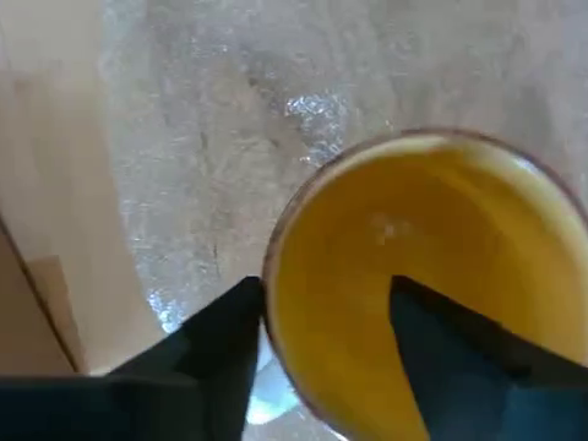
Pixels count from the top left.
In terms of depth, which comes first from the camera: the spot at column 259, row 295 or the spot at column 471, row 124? spot at column 259, row 295
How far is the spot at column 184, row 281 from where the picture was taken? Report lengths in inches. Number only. 8.9
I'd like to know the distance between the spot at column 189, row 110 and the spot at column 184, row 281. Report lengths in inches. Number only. 3.8
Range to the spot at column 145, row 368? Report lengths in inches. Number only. 2.3
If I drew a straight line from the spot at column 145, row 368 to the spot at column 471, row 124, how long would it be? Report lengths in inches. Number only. 7.9
